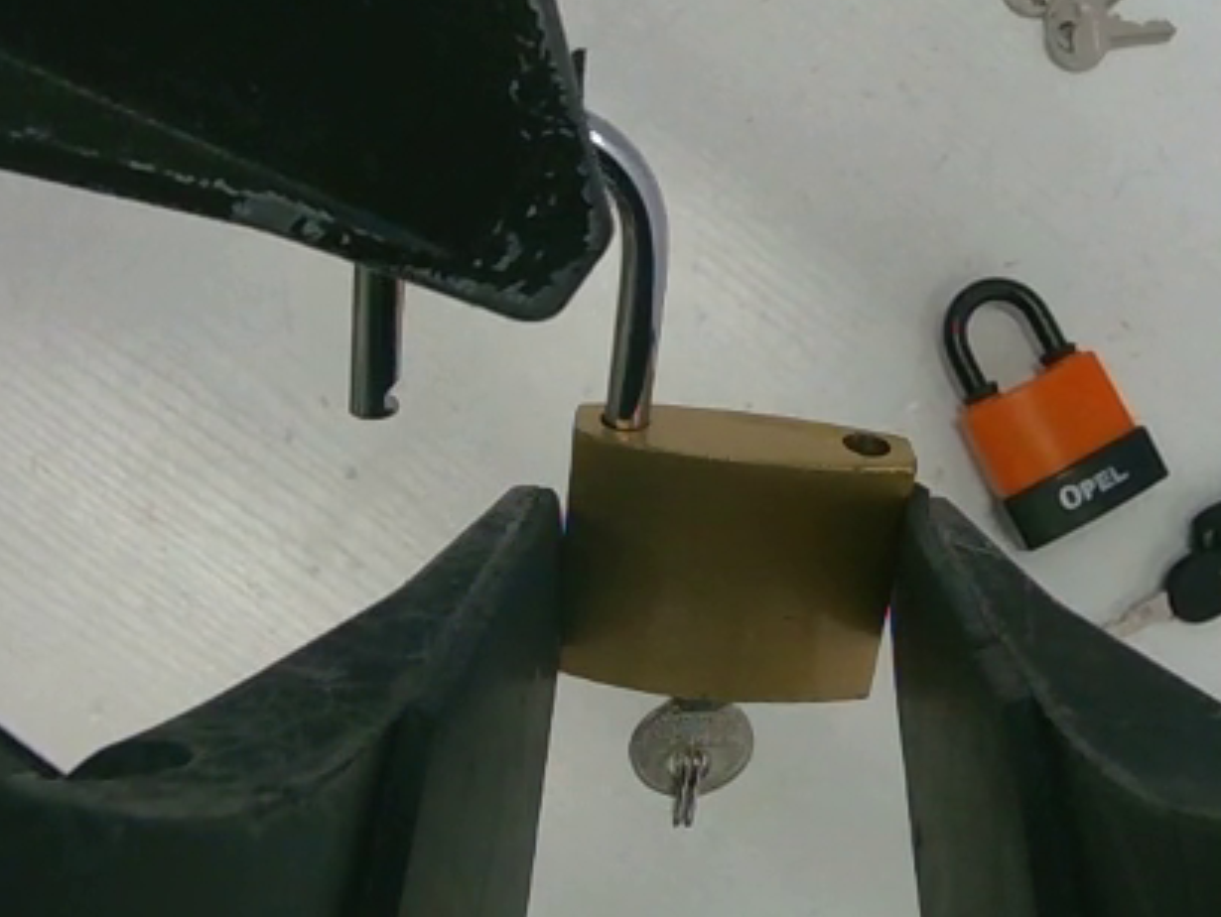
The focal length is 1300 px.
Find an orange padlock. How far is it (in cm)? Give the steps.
Position in the image: (1070, 462)
Opposite edges: (965, 288), (1101, 515)
Size in pixels = sqrt((1101 - 965)^2 + (515 - 288)^2) = 265 px
Physical size: about 7.3 cm
Distance from the camera = focal length * physical size / size in pixels = 1300 * 7.3 / 265 = 35.8 cm
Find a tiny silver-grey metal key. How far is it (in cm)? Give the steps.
Position in the image: (692, 736)
Opposite edges: (651, 788), (729, 706)
Size in pixels = sqrt((729 - 651)^2 + (788 - 706)^2) = 113 px
Physical size: about 1.4 cm
Distance from the camera = focal length * physical size / size in pixels = 1300 * 1.4 / 113 = 16.1 cm
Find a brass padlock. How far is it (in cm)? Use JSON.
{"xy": [737, 507], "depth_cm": 13.3}
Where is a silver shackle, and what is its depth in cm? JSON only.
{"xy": [641, 284], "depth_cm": 13.5}
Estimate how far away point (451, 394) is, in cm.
35.5
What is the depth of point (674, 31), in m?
0.37
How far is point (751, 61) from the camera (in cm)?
36.9
